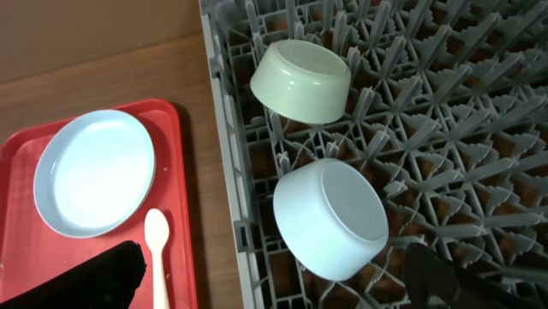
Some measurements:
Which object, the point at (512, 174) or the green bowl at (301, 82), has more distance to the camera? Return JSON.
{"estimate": "point at (512, 174)"}
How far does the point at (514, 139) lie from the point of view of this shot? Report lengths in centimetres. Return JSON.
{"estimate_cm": 33}
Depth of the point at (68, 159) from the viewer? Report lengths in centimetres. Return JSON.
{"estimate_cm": 42}
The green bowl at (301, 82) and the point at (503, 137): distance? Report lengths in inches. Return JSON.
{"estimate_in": 11}
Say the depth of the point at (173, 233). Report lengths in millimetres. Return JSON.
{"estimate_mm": 369}
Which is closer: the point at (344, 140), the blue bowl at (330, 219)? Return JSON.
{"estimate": "blue bowl at (330, 219)"}
